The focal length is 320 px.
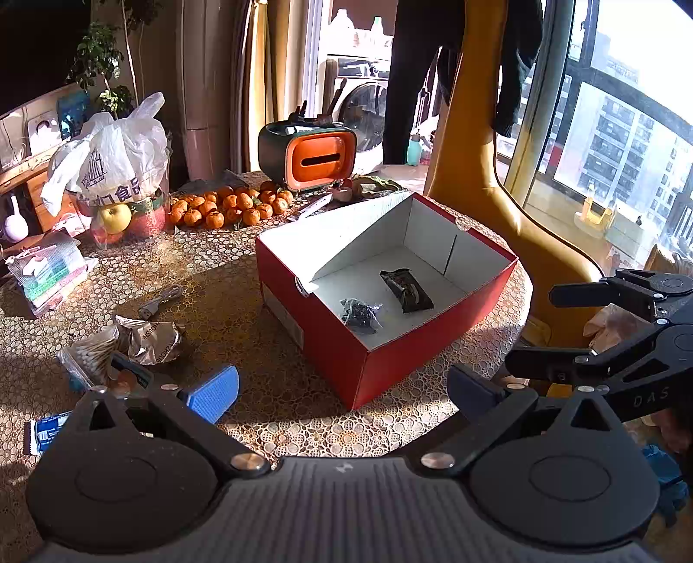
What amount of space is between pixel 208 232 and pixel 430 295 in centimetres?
41.4

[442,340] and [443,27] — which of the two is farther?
[443,27]

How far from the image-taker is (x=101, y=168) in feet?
1.24

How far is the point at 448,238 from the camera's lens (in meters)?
0.48

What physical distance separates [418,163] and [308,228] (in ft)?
7.91

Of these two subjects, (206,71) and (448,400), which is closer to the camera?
(448,400)

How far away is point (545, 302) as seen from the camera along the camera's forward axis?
78.0cm

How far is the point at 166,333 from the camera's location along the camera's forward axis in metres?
0.34

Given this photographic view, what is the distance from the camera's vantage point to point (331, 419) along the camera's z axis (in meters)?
0.33

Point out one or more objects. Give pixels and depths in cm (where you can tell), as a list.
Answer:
- yellow chair (477, 152): 76.4 cm
- orange tissue holder (316, 160): 66.4 cm
- blue-white packet (48, 433)
- red box (338, 347): 29.9 cm
- dark brown packet (406, 290): 44.5 cm
- small black crinkled bag (361, 314): 40.5 cm

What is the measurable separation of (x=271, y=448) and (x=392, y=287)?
0.28m

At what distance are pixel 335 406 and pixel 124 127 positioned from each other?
0.54 meters

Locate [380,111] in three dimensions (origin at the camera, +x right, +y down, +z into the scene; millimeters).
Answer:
(261, -1259, 2057)

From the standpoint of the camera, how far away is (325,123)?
67.5 cm

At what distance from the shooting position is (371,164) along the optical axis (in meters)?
2.19

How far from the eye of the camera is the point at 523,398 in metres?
0.08

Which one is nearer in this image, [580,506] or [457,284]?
[580,506]

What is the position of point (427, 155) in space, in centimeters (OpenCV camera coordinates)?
(70.9, -112.1, 251.8)
